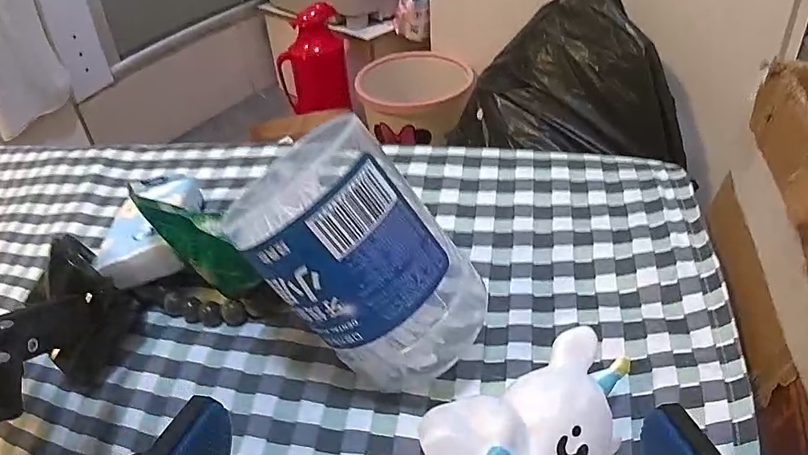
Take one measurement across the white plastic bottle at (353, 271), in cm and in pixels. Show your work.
Actual size ≈ 5.5 cm
Edges: (304, 318), (423, 207)
Size in the image = √((423 − 304)² + (318 − 207)²) = 163 px
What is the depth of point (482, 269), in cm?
23.5
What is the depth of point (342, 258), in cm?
14.8
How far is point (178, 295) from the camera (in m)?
0.224
